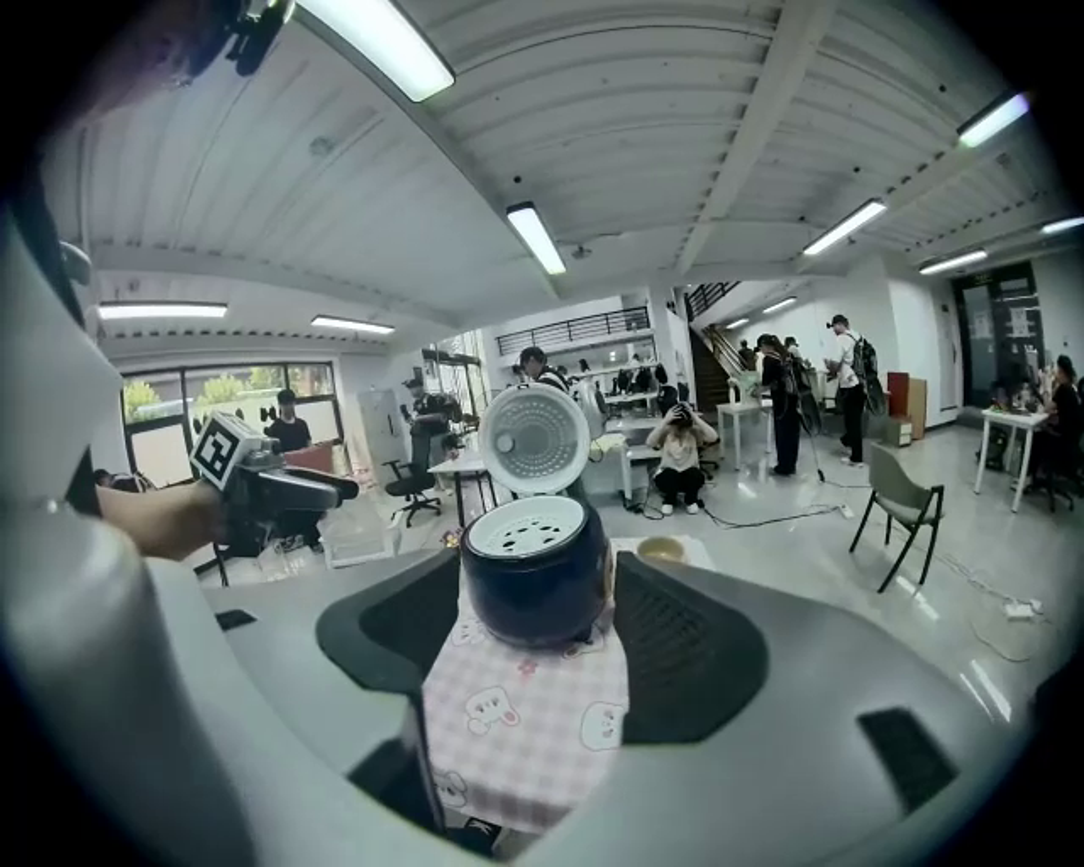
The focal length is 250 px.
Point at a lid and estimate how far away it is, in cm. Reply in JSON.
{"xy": [536, 441], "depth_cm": 61.0}
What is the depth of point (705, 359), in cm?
431.8
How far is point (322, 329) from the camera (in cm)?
315.5
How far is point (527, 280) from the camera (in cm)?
329.3
